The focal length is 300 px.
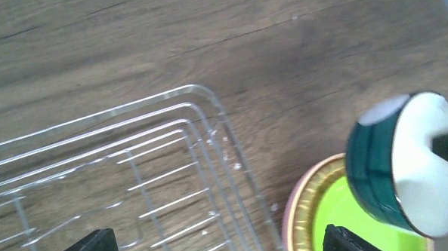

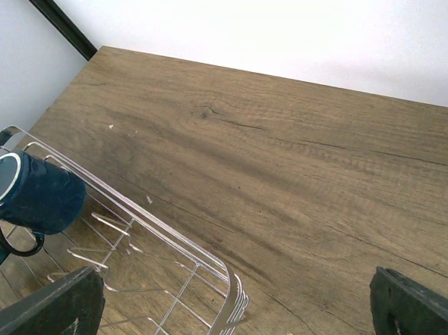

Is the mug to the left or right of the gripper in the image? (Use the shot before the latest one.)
right
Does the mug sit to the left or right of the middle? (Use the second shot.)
left
